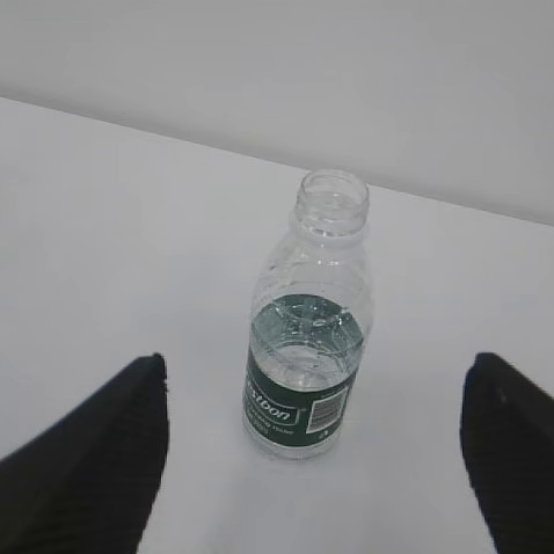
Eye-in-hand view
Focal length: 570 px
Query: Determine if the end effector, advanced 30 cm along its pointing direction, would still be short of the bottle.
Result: No.
